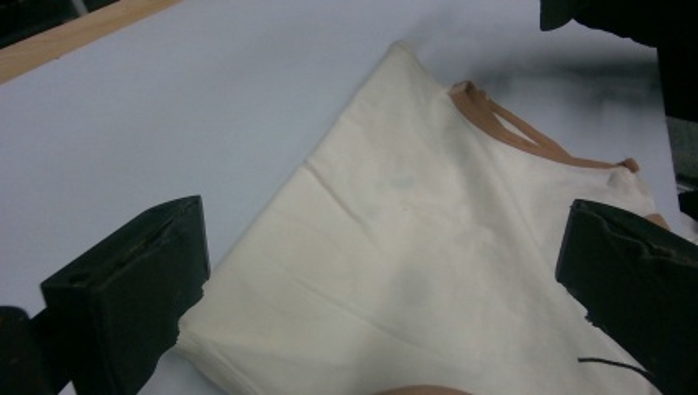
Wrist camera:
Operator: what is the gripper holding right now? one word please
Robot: nothing
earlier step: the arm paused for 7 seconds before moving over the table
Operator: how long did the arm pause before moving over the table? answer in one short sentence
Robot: the arm paused for 7 seconds.
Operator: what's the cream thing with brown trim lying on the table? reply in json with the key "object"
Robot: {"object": "fabric item"}
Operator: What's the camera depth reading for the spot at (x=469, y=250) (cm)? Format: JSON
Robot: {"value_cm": 20.8}
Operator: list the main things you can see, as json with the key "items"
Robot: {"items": ["cream fabric item with brown trim", "white surface", "black gripper fingers", "light wood edge", "thin black cord"]}
